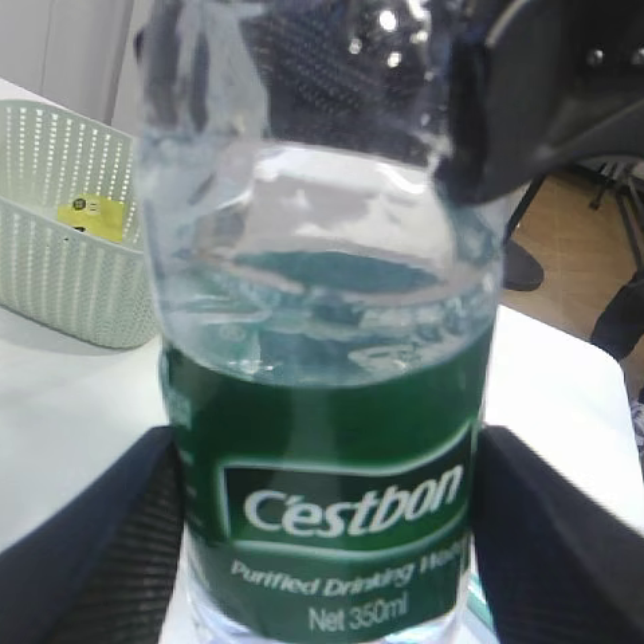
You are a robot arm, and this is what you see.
Am I, at my fingertips, closer than 1 inch to the bottle at 325,282? Format: JSON
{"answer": false}
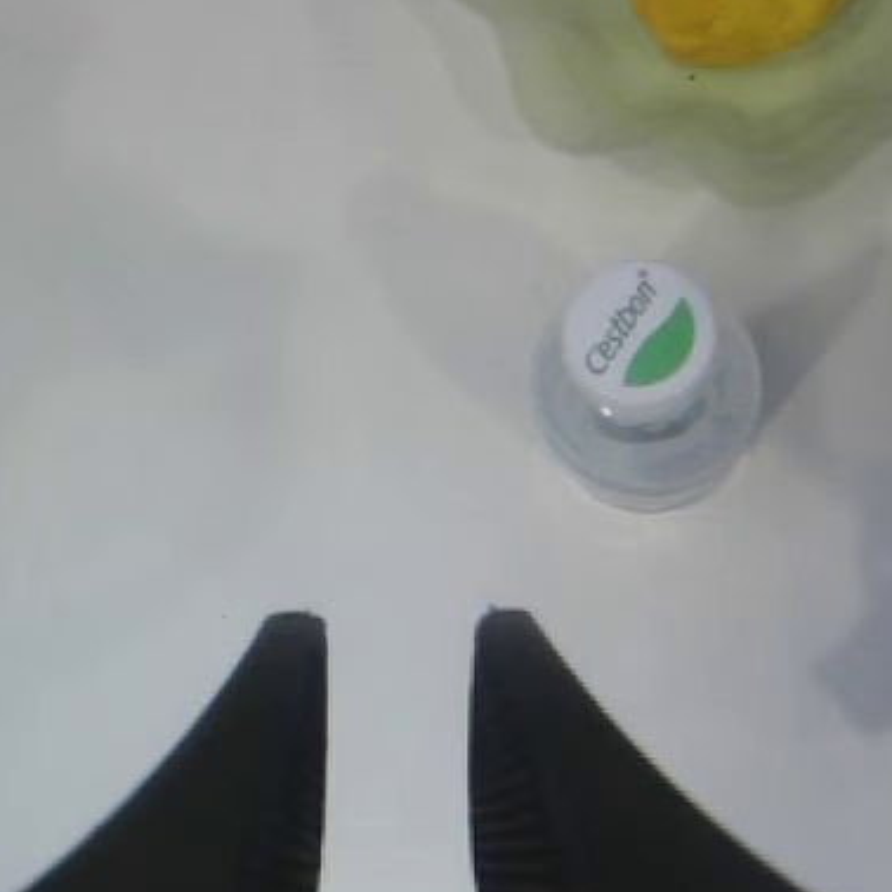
Am I, at my fingertips, closer than 7 inches to the bottle at 647,381? Format: JSON
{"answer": true}
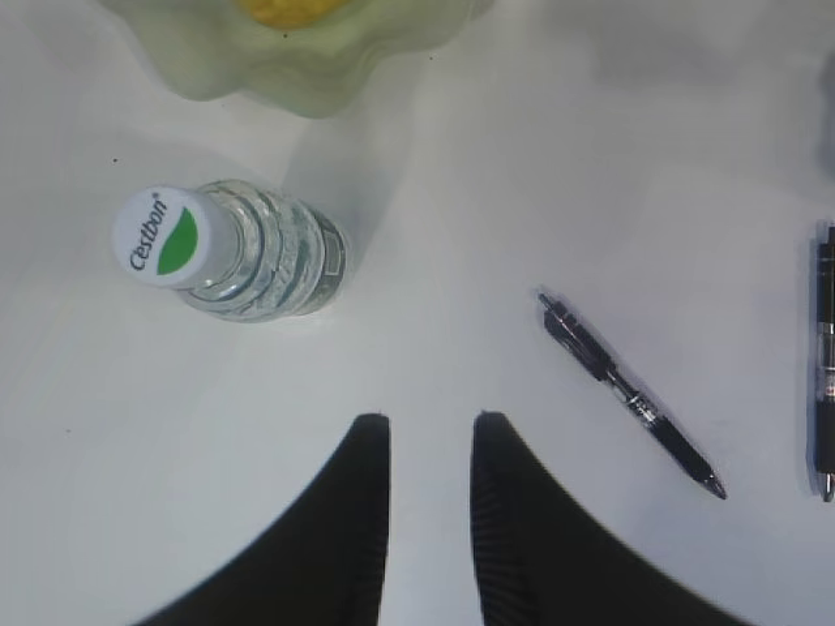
Am I, at my fingertips, closer than 8 inches to the bottle at 244,253? Format: JSON
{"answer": true}
